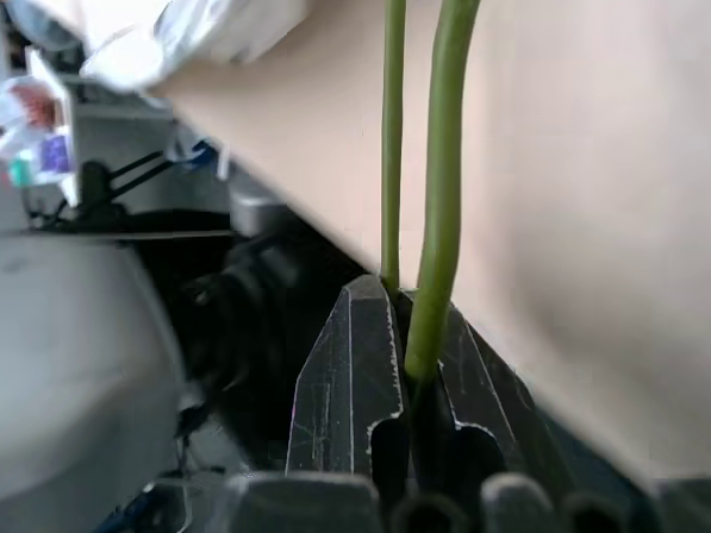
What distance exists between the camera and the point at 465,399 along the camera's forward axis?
0.203 ft

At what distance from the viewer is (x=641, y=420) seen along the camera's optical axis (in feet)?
0.289

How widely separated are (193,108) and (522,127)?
15.7 cm

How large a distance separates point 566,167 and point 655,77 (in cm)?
2.1

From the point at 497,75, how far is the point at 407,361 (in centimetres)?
6.8

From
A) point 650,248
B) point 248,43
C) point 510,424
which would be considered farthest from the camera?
point 248,43

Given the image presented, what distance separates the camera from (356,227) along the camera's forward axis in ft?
0.456

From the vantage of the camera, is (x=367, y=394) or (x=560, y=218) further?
(x=560, y=218)

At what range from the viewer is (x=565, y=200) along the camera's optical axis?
94mm

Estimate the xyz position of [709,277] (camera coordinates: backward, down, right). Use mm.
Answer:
(-77, 2, 58)

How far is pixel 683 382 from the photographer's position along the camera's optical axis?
82 millimetres

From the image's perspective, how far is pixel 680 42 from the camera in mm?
75

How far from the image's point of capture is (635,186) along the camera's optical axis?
0.274 ft

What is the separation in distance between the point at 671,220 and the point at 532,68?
39 mm

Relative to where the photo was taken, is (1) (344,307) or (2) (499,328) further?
(2) (499,328)

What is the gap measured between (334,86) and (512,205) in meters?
0.065

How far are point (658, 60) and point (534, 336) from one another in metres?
0.057

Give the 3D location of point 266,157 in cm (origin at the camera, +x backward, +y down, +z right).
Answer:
(-17.0, -3.9, -3.2)

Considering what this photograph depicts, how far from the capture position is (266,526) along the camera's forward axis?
0.149ft

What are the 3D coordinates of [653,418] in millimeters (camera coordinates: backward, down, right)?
(-86, 28, 55)

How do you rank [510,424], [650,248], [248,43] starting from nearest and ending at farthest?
[510,424] < [650,248] < [248,43]

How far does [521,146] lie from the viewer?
0.099m
